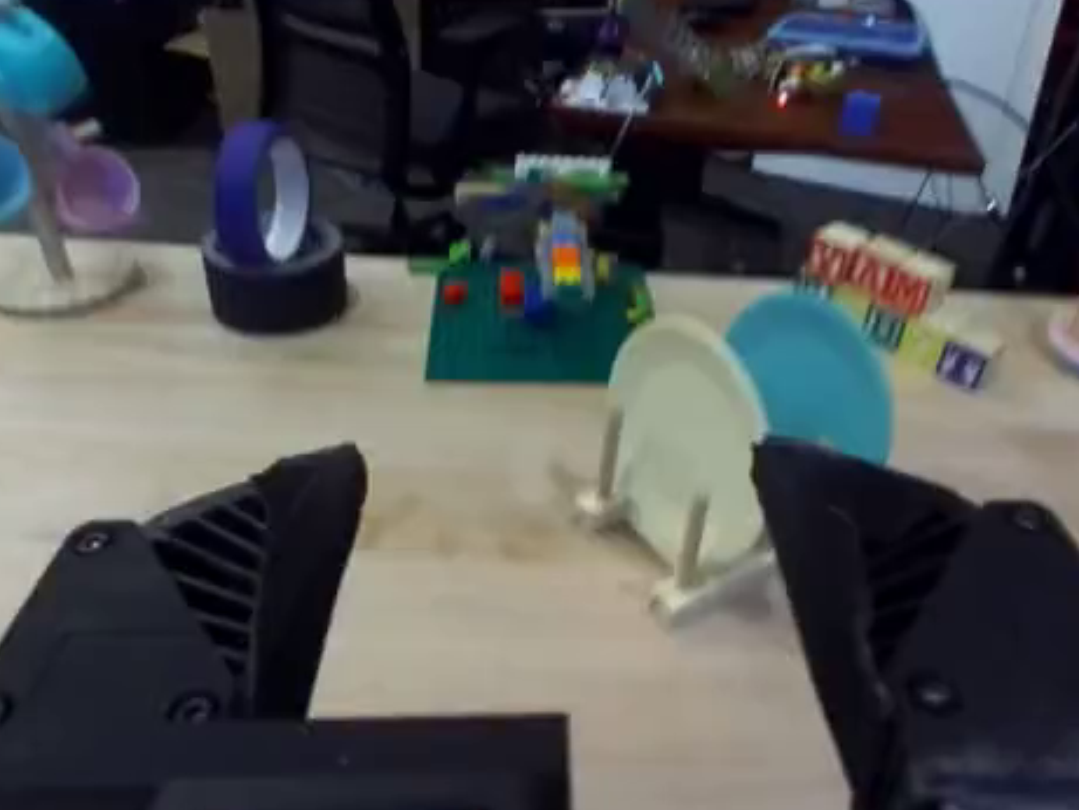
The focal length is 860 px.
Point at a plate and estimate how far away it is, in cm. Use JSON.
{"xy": [686, 399], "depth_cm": 38.7}
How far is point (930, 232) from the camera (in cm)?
287.8
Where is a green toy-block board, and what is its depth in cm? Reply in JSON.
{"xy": [488, 347], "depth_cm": 57.4}
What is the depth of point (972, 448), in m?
0.522
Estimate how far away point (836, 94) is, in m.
1.460
